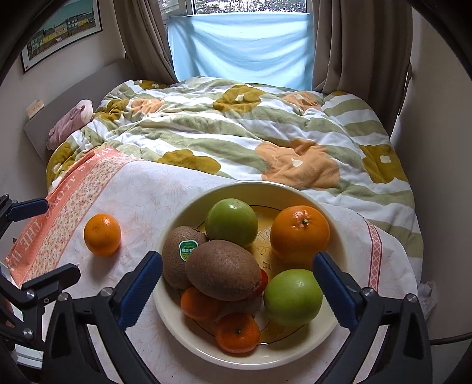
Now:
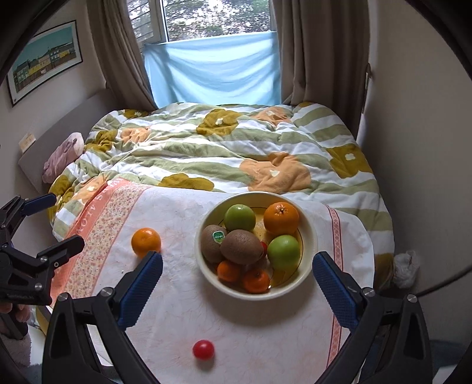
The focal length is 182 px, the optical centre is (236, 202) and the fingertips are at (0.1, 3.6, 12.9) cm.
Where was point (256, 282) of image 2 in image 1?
[235, 341]
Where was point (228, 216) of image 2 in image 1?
[213, 216]
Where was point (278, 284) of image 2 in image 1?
[273, 339]
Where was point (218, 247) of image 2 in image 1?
[183, 268]
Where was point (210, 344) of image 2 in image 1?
out of view
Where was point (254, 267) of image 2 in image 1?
[238, 310]
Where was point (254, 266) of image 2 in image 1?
[239, 309]
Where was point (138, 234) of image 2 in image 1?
[91, 223]
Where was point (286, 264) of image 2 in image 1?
[292, 321]
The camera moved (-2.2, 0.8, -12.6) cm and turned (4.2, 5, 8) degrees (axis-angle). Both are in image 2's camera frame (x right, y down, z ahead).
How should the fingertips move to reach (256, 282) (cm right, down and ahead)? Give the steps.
Match in image 1: (235, 341)
Lens distortion: too large to triangulate
Estimated depth ≈ 23.1 cm
Right of the camera ≈ 2.8 cm
Down from the camera ≈ 11.0 cm
From the fingertips = (right, down, depth) − fingertips = (2.8, 11.0, 23.1) − (0.1, 3.6, 12.9) = (2.7, 7.4, 10.2) cm
Between the fingers? no
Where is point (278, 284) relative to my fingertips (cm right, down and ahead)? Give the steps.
Match in image 1: (273, 339)
Lens distortion: too large to triangulate
Estimated depth ≈ 25.1 cm
Right of the camera ≈ 6.4 cm
Down from the camera ≈ 12.5 cm
From the fingertips = (right, down, depth) − fingertips = (6.4, 12.5, 25.1) − (0.1, 3.6, 12.9) = (6.3, 8.9, 12.2) cm
Between the fingers? no
